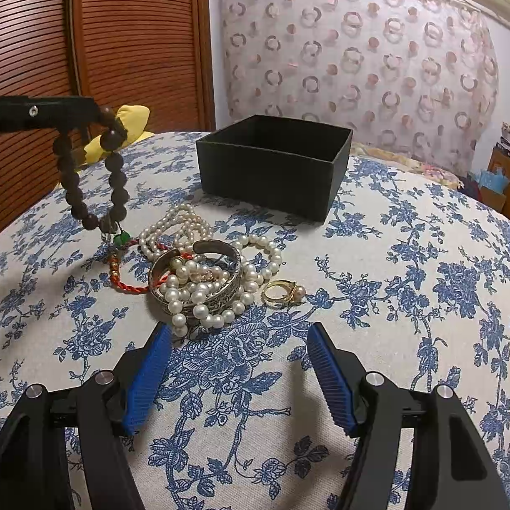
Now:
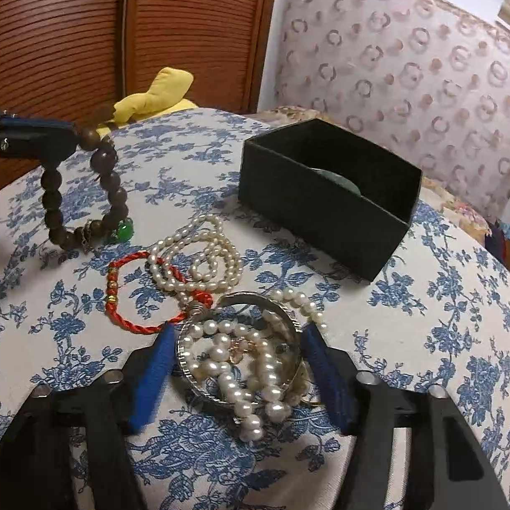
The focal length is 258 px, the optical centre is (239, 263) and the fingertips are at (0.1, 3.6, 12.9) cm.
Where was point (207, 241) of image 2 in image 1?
[183, 222]
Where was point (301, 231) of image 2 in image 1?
[256, 199]
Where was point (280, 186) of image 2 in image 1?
[230, 168]
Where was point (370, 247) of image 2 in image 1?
[309, 192]
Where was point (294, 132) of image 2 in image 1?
[238, 129]
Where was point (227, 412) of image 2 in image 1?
[218, 331]
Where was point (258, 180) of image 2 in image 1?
[213, 169]
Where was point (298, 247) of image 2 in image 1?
[256, 211]
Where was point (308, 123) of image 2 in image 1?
[249, 120]
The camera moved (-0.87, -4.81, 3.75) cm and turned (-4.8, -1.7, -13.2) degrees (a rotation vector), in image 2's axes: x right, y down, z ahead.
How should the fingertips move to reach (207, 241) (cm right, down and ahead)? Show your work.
In image 1: (183, 222)
Lens distortion: small
Corrected for the turn = (183, 222) rotated by (4.8, 1.7, 13.2) degrees = (203, 189)
Parallax in y = 189 - 241 = -52 px
Pixels from centre = 189 - 263 = -74 px
Depth = (focal length · move down - pixels from centre · move ahead) / parallax = (258 · (-4.81) - (-74) · 3.75) / (-52) = (-1240.98 - (-277.5)) / (-52) = -963.48 / (-52) = 18.5 cm
Right of the camera = (x - centre x) · depth / focal length = (207 - 239) · 18.5 / 258 = -2.3 cm
Down from the camera = (y - centre y) · depth / focal length = (241 - 263) · 18.5 / 258 = -1.6 cm
From the fingertips = (right, down, depth) - fingertips = (-2.3, -1.6, 18.5) - (0.1, 3.6, 12.9) = (-2.4, -5.2, 5.6) cm
Is that point where the fingertips would close? no
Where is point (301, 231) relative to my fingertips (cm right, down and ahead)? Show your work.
In image 1: (256, 199)
Lens distortion: small
Corrected for the turn = (256, 199) rotated by (4.8, 1.7, 13.2) degrees = (281, 182)
Parallax in y = 182 - 231 = -49 px
Pixels from centre = 182 - 263 = -81 px
Depth = (focal length · move down - pixels from centre · move ahead) / parallax = (258 · (-4.81) - (-81) · 3.75) / (-49) = (-1240.98 - (-303.75)) / (-49) = -937.23 / (-49) = 19.1 cm
Right of the camera ≈ 4.8 cm
Down from the camera ≈ -2.4 cm
From the fingertips = (right, down, depth) - fingertips = (4.8, -2.4, 19.1) - (0.1, 3.6, 12.9) = (4.7, -6.0, 6.2) cm
Is that point where the fingertips would close? no
